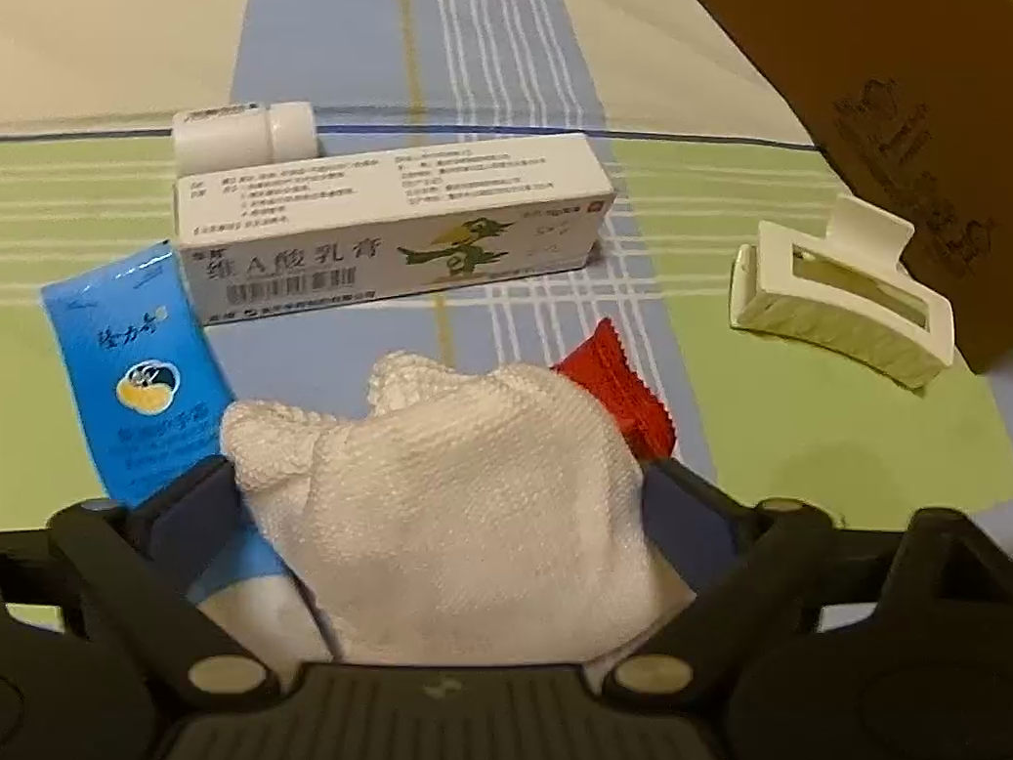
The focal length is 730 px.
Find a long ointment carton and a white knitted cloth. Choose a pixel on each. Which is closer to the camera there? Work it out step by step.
Long ointment carton: at (394, 229), depth ≈ 19.4 cm
White knitted cloth: at (452, 531), depth ≈ 12.8 cm
Comparison: 12.8 < 19.4
Closer to the camera: white knitted cloth
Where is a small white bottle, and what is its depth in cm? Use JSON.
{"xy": [242, 136], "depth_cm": 21.9}
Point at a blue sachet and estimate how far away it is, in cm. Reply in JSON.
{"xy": [135, 375], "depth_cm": 18.7}
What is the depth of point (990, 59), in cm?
19.4
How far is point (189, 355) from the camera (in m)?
0.194
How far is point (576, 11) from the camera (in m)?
0.314
